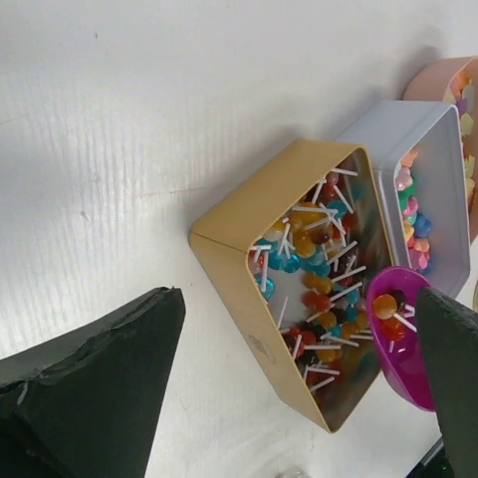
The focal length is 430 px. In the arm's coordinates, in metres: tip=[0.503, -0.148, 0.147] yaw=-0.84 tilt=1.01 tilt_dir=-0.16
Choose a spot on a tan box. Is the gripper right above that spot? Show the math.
Tan box: at (237, 221)
Going straight down, the gripper lands at: (122, 235)
Offset right in the picture ≈ 0.050 m
Offset up in the picture ≈ 0.002 m
Picture right, in the arm's axes = (cos(yaw), sin(yaw)) = (cos(-0.84), sin(-0.84)) = (0.667, -0.745)
Picture up, in the arm's axes = (-sin(yaw), cos(yaw)) = (0.745, 0.667)
Move = offset right · picture right + offset up · picture up = 0.050 · (0.667, -0.745) + 0.002 · (0.745, 0.667) = (0.035, -0.036) m
Goal = tip + move = (0.503, -0.148) + (0.035, -0.036) = (0.538, -0.184) m
Distance to move = √(0.035² + (-0.036)²) = 0.050 m
Lined up (within 0.02 m)? 0.050 ≥ 0.02, so no
